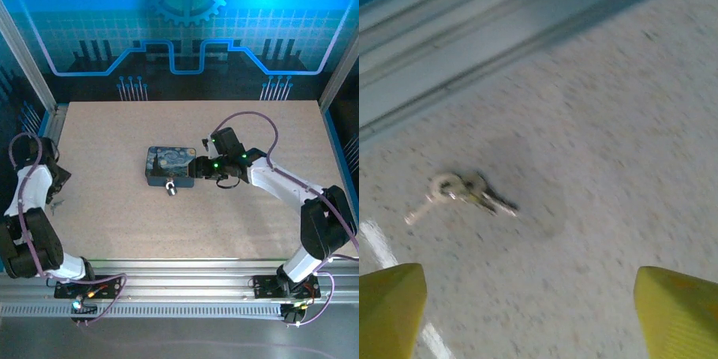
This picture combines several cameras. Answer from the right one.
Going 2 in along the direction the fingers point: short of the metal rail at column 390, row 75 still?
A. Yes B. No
A
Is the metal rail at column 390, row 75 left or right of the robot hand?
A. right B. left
B
